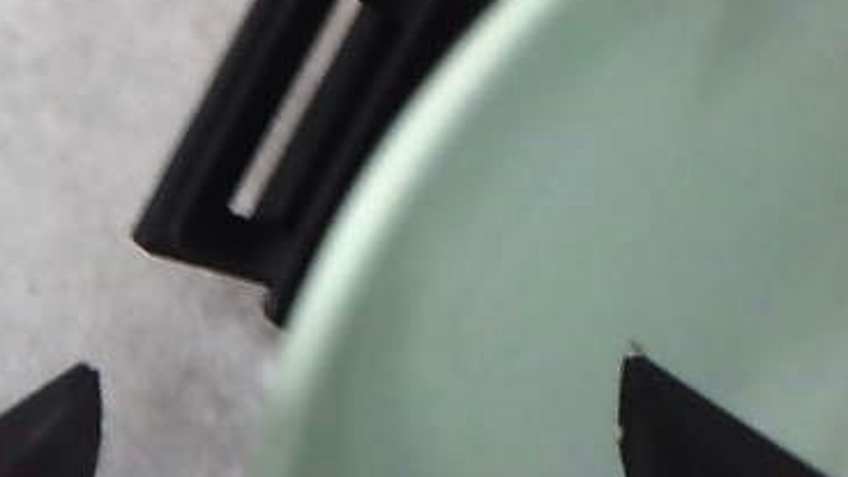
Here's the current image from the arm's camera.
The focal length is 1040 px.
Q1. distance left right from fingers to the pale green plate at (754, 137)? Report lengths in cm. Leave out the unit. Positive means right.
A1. 5.8

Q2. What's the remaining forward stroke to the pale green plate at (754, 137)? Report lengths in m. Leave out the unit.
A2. 0.040

